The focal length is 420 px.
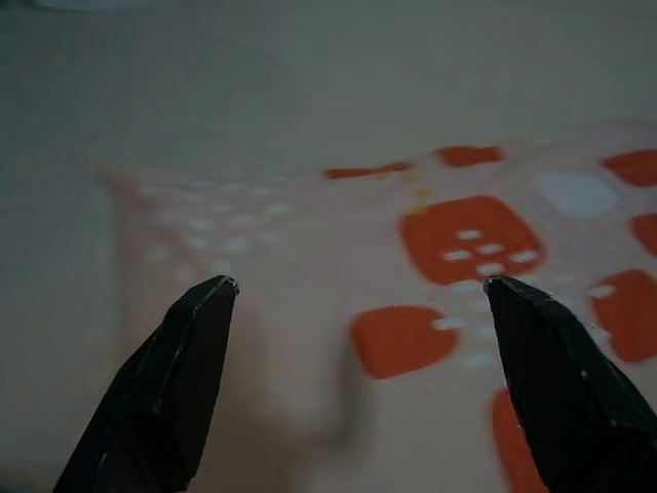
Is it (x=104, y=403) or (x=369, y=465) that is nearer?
(x=104, y=403)

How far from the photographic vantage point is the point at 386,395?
0.709 feet

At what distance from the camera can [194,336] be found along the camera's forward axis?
8.0 cm

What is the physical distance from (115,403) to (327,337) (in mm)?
168

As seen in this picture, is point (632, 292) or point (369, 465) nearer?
point (369, 465)

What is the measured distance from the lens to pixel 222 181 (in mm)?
318

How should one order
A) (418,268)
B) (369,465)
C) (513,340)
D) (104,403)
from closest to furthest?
(104,403) < (513,340) < (369,465) < (418,268)

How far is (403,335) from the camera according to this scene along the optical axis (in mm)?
234

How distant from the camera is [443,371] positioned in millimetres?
224

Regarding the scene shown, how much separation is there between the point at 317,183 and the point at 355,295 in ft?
0.34

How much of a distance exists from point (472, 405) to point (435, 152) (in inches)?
8.11

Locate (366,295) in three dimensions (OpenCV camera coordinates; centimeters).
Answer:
(2.0, 2.9, 24.6)

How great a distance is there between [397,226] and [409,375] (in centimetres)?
9.9

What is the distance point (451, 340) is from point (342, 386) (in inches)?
2.61

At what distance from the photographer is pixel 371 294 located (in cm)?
24.7

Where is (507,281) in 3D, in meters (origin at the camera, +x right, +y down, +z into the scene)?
(0.043, 0.009, 0.103)

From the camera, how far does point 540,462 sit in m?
0.08

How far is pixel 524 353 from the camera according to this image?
3.53 inches

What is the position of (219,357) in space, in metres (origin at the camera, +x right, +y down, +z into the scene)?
(-0.027, 0.027, 0.099)

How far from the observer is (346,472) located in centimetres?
20.0

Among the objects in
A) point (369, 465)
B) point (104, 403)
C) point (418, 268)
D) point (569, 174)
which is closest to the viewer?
point (104, 403)

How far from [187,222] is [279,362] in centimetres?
11.5

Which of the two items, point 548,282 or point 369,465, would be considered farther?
point 548,282
